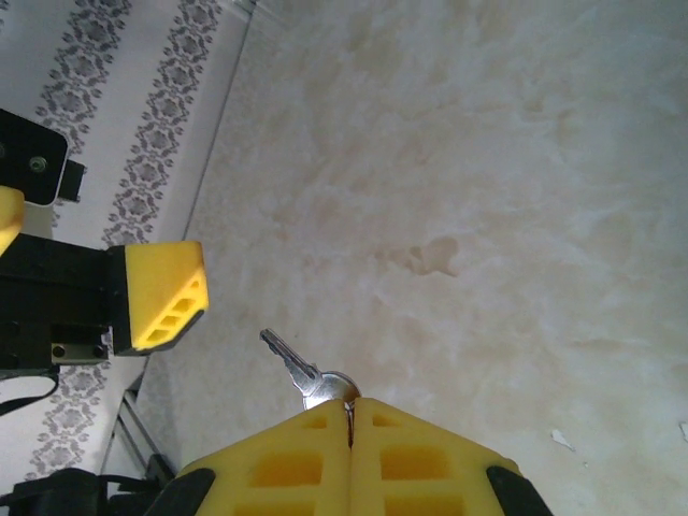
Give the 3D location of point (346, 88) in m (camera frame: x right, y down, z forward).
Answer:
(0.003, -0.175, 0.424)

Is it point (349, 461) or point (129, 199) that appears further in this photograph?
point (129, 199)

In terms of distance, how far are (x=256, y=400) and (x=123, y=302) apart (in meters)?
0.21

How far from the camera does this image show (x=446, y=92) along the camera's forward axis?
1.034ft

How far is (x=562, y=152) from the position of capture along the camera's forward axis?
0.23 metres

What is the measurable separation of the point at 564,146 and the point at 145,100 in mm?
688

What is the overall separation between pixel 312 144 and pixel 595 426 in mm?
359

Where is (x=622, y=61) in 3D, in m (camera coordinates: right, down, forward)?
(0.147, -0.106, 0.220)

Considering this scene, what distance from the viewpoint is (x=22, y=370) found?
0.18m

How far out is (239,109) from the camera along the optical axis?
2.142 ft

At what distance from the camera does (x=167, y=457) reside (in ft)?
1.70

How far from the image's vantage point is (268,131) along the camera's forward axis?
54.6cm

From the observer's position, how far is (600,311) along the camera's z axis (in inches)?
7.79

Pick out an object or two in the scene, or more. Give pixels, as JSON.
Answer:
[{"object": "key", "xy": [292, 366]}]

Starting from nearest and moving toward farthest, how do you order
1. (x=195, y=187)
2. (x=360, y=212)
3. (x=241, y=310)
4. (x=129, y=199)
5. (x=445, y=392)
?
1. (x=445, y=392)
2. (x=360, y=212)
3. (x=241, y=310)
4. (x=129, y=199)
5. (x=195, y=187)

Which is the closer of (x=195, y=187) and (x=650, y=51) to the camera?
(x=650, y=51)

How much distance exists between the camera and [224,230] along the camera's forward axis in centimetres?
56.9

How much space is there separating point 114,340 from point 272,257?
237mm
